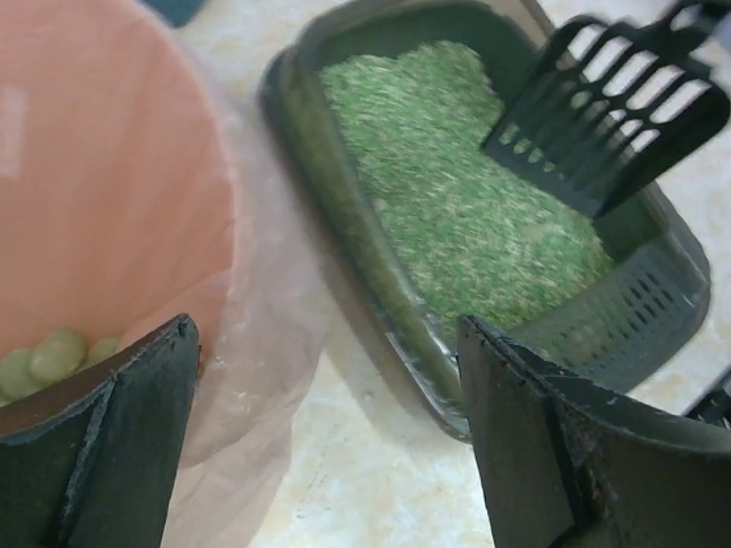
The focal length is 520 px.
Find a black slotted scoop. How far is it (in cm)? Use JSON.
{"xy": [601, 117], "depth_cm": 30.2}
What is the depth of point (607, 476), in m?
0.069
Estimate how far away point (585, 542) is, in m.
0.075
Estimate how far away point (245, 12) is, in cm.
50.4
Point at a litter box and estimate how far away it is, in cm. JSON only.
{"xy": [613, 333], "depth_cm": 35.9}
